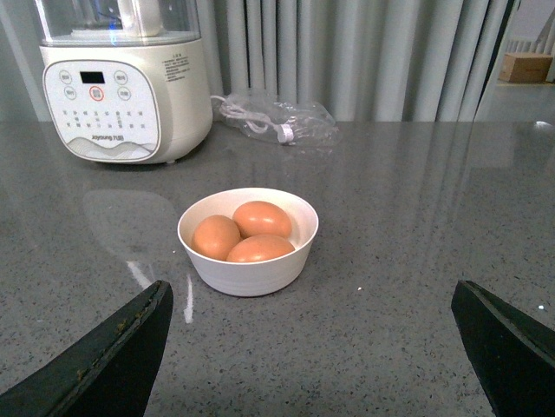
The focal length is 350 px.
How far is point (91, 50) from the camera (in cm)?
40.9
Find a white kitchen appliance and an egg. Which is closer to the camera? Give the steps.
White kitchen appliance: at (126, 82), depth ≈ 42.1 cm
Egg: at (257, 217), depth ≈ 31.1 cm
Depths: 31.1 < 42.1
Closer to the camera: egg
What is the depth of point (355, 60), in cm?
66.7
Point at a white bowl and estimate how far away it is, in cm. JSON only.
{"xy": [255, 278], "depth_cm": 25.8}
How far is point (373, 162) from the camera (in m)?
0.526
